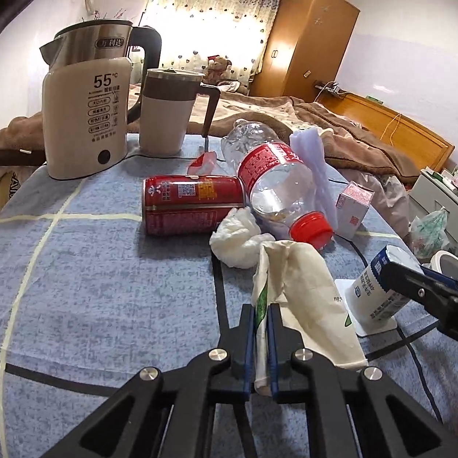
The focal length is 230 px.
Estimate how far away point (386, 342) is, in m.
0.163
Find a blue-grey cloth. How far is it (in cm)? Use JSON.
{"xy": [112, 300], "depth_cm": 12.8}
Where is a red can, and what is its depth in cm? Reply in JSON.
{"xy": [178, 204], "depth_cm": 16.1}
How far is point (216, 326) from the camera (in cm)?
14.0
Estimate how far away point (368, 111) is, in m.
1.429
